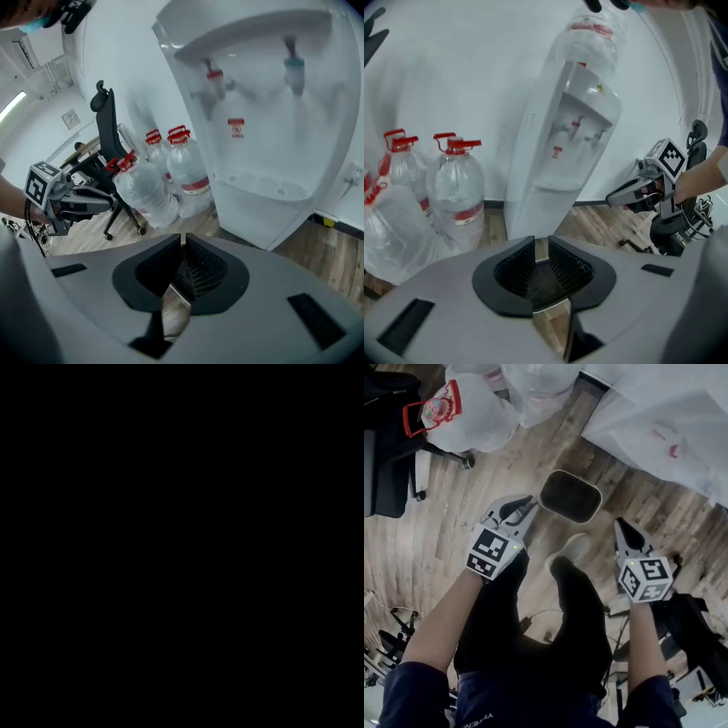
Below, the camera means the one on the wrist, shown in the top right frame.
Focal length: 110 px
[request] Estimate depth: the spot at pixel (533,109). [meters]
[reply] The spot at pixel (533,109) sits about 0.339m away.
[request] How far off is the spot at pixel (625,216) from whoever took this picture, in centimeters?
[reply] The depth is 131.5cm.
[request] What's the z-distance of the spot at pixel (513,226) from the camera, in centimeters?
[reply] 50.6cm or so.
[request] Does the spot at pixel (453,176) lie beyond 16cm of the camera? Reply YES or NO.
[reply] YES
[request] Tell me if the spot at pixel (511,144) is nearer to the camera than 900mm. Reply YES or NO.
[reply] YES
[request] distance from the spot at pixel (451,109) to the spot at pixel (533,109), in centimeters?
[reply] About 36.8cm, straight-line.
